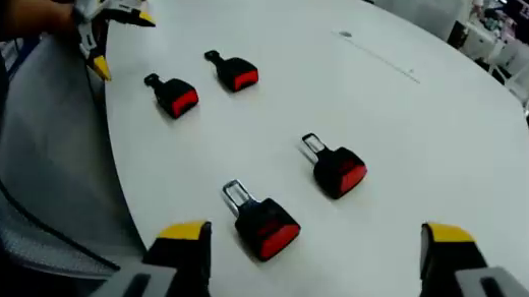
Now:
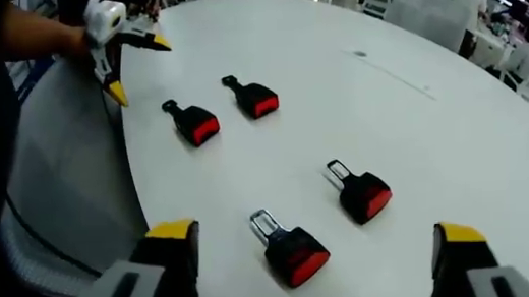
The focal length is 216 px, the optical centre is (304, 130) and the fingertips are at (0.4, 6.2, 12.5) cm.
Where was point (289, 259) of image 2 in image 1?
[258, 231]
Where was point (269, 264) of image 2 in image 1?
[239, 236]
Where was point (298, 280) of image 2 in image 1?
[268, 253]
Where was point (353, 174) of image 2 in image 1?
[328, 148]
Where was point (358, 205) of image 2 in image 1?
[332, 180]
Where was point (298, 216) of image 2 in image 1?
[269, 187]
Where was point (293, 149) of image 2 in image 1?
[270, 122]
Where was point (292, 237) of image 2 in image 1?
[262, 208]
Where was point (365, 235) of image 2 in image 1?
[338, 210]
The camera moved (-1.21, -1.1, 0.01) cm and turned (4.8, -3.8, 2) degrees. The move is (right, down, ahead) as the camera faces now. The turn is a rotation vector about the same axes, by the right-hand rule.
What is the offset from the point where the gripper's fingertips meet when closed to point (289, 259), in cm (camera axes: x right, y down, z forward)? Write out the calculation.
Same point in image 1: (258, 231)
Lens distortion: too large to triangulate
Estimated depth: about 16.7 cm
Right of the camera: about -1.4 cm
Down from the camera: about 11.4 cm
Offset = (right, down, depth) - fingertips = (-1.4, 11.4, 16.7) - (0.4, 6.2, 12.5) = (-1.8, 5.2, 4.2) cm
Between the fingers? no
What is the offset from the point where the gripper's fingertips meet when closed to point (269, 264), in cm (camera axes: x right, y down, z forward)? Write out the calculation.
Same point in image 1: (239, 236)
Lens distortion: too large to triangulate
Estimated depth: about 18.3 cm
Right of the camera: about -3.6 cm
Down from the camera: about 13.3 cm
Offset = (right, down, depth) - fingertips = (-3.6, 13.3, 18.3) - (0.4, 6.2, 12.5) = (-4.0, 7.1, 5.8) cm
Between the fingers? no
